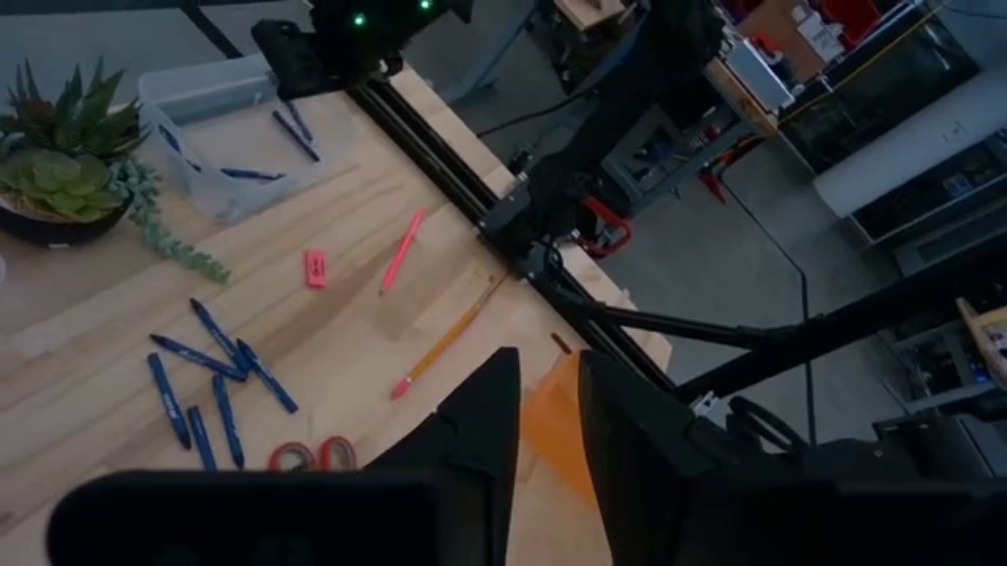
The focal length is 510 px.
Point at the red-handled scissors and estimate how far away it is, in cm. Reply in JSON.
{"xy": [295, 453], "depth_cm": 46.6}
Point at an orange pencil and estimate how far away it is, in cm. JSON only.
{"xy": [469, 315], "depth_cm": 69.2}
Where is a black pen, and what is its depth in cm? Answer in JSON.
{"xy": [162, 340], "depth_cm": 44.1}
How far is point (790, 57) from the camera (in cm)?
238.6
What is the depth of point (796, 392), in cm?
342.6
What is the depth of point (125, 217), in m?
0.47
